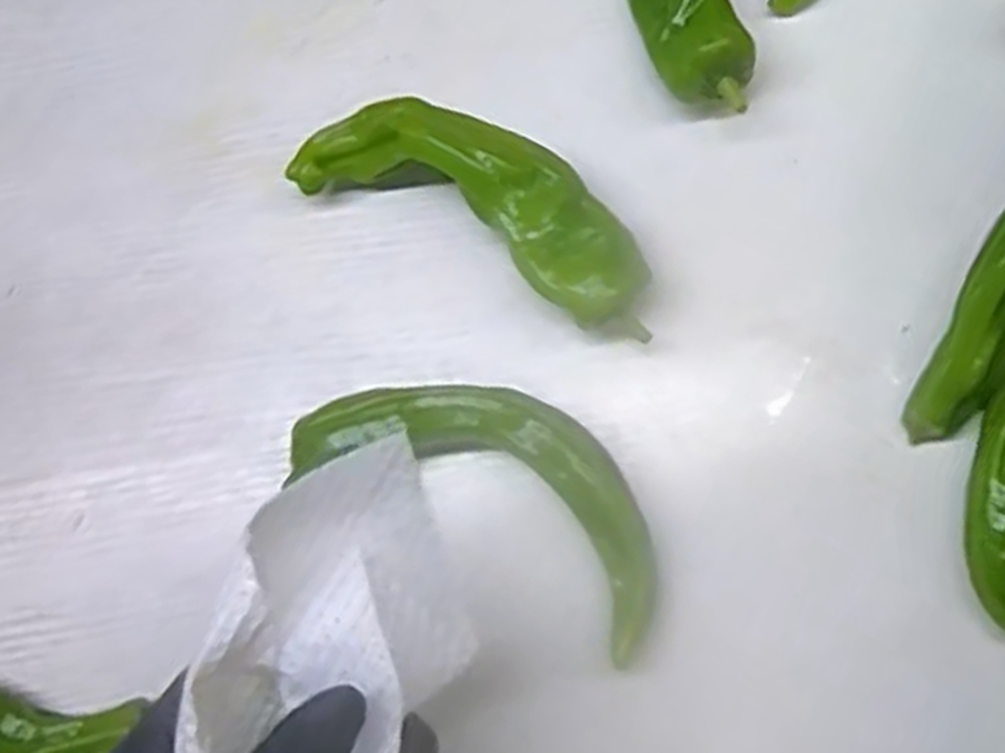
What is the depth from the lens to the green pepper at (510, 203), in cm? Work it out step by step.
Edges: (288, 164), (645, 336)
True size parallel to the image plane ≈ 15.9 cm
Size in the image = sqrt((645 - 288)^2 + (336 - 164)^2) = 396 px
Focal length ≈ 1040 px
Distance = focal length * true size / size in the image = 1040 * 15.9 / 396 = 41.8 cm
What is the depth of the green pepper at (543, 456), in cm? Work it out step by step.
Edges: (299, 420), (651, 623)
True size parallel to the image plane ≈ 15.2 cm
Size in the image = sqrt((651 - 299)^2 + (623 - 420)^2) = 406 px
Distance = focal length * true size / size in the image = 1040 * 15.2 / 406 = 38.9 cm
